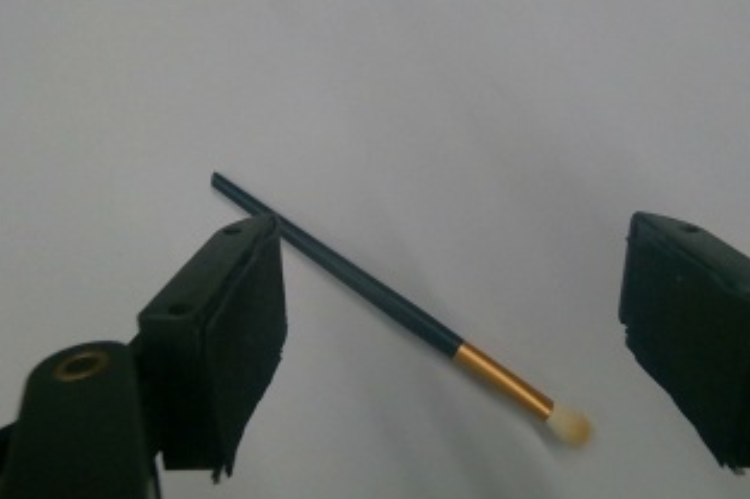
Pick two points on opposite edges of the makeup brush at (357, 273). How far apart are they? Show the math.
Real size ≈ 15.6 cm
Endpoints: (217, 173), (588, 438)
Apparent size = √((588 - 217)² + (438 - 173)²) = 456 px
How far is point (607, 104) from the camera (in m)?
0.209
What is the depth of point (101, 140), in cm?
20.1
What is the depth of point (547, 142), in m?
0.203
